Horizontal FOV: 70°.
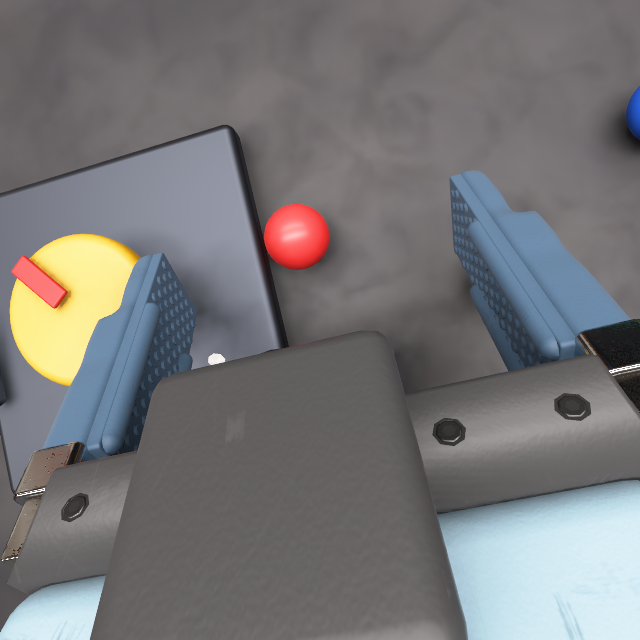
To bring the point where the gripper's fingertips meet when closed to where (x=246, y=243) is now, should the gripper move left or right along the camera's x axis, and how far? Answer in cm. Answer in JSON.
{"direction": "left", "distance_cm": 2.7}

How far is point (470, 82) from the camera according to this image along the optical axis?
187 mm

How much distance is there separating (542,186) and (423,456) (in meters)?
0.156

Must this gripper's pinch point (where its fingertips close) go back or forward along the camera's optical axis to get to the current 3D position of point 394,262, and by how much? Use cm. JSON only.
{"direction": "forward", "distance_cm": 3.2}

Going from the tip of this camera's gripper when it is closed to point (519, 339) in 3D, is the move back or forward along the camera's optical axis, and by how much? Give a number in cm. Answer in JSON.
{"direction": "back", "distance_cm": 4.8}

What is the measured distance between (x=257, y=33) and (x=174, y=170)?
0.072m

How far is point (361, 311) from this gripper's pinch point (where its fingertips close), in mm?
44

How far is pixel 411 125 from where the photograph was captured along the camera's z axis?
18.9cm

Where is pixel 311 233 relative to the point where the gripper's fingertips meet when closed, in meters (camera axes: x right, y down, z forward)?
(0.000, -0.008, 0.014)

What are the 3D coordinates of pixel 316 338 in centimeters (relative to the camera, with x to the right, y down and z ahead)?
(-0.1, 0.8, 19.2)

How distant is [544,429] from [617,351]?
2.8cm

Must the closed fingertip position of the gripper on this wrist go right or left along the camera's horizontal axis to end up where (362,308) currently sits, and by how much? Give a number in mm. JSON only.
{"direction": "right", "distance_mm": 20}

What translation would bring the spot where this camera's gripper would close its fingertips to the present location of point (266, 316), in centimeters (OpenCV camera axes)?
(-1.8, 2.3, 2.4)

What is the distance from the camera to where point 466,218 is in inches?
5.19

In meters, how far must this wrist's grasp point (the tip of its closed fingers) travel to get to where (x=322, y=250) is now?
0.021

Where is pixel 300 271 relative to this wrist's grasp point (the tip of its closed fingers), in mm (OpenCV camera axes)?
(-5, 4, 37)

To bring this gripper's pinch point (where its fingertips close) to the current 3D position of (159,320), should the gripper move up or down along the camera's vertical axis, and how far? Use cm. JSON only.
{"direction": "down", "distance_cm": 2.4}

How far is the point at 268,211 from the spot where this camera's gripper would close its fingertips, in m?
0.050

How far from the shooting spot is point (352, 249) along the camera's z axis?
0.627 feet

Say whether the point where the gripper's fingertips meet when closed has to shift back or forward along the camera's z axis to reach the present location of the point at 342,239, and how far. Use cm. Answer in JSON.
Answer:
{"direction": "forward", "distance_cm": 3.5}
